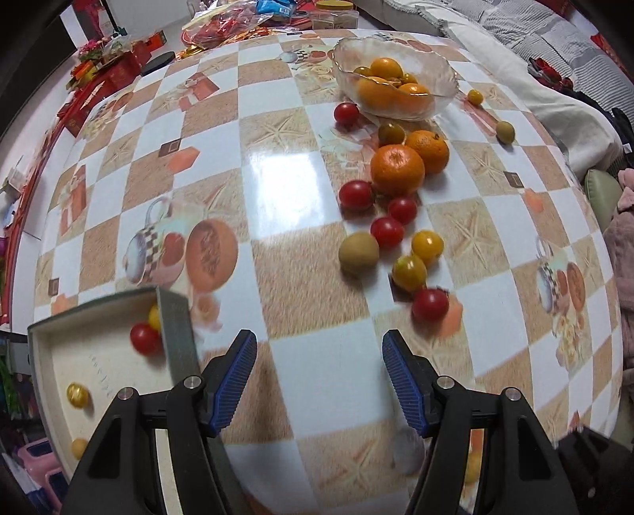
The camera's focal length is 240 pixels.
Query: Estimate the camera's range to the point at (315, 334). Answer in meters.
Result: 0.143 m
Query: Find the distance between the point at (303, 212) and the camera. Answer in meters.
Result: 0.164 m
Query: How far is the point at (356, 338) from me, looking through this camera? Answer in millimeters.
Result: 142 mm
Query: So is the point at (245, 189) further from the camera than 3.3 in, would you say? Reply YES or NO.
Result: YES
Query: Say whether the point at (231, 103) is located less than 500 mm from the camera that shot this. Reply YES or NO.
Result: YES
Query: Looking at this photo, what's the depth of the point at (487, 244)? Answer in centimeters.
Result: 15.9 cm
